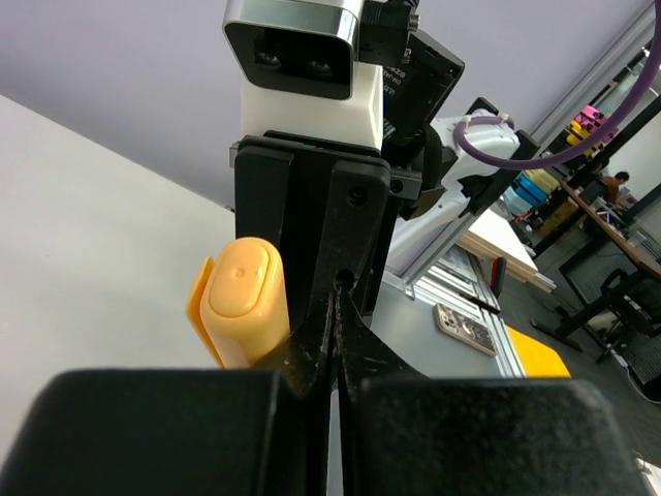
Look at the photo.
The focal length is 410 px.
pixel x=586, y=257 vs pixel x=185, y=295 closest	pixel x=185, y=295
pixel x=591, y=164 depth from viewpoint	4146 mm
sensor-to-pixel x=147, y=64 distance	620 mm
depth of pixel x=24, y=278	412 mm
